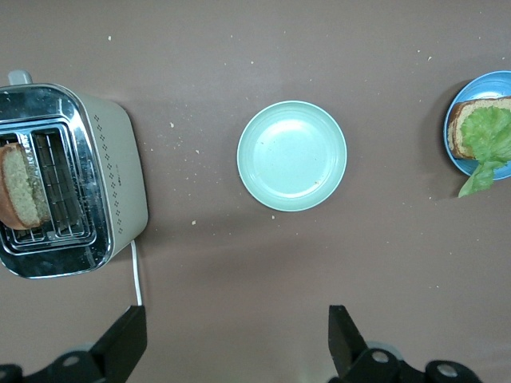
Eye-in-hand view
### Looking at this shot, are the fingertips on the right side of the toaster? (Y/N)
Y

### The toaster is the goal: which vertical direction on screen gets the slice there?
up

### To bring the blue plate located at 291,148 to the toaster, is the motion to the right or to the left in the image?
left

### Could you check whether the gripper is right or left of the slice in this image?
right

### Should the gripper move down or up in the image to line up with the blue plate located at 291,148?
up

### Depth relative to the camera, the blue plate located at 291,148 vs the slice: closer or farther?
farther

